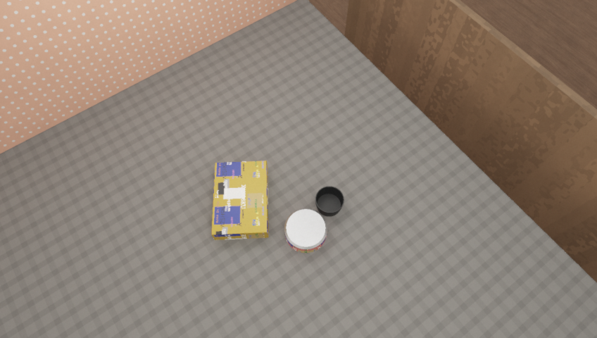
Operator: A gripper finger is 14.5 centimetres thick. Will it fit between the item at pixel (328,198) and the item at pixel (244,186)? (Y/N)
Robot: N
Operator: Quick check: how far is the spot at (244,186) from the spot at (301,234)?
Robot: 15.4 centimetres
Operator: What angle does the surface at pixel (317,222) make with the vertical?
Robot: 90°
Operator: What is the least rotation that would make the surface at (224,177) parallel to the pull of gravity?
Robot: 90°
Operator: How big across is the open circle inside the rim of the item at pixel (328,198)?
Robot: 5.5 centimetres
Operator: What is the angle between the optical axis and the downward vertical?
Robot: 27°
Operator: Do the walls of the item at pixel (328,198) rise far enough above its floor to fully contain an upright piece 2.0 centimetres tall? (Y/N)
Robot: Y
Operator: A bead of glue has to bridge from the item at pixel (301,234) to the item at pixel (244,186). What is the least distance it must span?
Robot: 3.3 centimetres
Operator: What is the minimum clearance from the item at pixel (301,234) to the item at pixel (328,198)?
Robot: 0.6 centimetres
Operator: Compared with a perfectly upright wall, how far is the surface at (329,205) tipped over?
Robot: 90°
